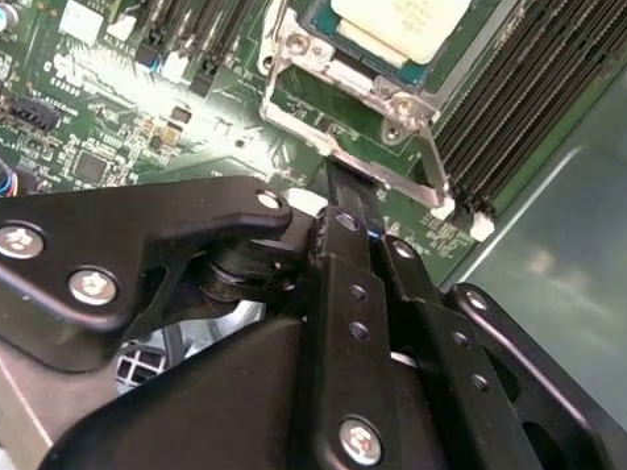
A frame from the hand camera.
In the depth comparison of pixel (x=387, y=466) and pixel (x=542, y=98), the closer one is pixel (x=387, y=466).
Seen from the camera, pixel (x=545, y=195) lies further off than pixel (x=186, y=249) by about 12.3 centimeters.
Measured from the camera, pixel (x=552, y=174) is 21.9 centimeters away.
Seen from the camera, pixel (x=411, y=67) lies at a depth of 19.4 centimeters.
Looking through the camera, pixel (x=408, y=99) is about 20.1 centimeters away.
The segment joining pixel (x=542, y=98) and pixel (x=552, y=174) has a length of 3.3 centimeters.
